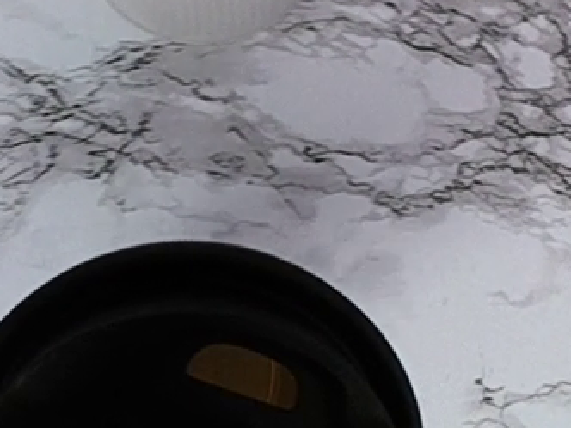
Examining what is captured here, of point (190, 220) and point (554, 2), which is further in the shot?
point (554, 2)

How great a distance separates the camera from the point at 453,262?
25.5cm

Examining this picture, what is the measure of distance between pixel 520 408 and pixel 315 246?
124 mm

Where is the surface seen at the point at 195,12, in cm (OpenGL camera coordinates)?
(-3.4, 7.8, -21.9)

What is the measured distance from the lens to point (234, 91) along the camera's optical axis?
251 mm

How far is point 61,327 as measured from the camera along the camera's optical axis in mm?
88

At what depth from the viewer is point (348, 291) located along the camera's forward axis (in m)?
0.25

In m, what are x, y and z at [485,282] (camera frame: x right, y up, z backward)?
(0.090, -0.031, -0.256)

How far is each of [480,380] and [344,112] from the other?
0.439 feet

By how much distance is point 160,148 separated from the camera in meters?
0.25

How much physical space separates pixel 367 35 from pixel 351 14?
0.039 feet

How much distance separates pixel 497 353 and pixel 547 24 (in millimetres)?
158

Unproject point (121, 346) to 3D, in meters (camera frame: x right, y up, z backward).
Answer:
(-0.024, -0.020, -0.084)

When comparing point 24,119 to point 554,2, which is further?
point 554,2

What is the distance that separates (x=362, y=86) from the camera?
0.26m

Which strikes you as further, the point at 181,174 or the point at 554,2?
the point at 554,2

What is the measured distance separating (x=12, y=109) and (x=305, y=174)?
0.13 m

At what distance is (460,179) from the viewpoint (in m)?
0.26

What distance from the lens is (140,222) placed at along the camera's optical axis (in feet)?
0.80

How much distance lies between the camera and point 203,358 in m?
0.09
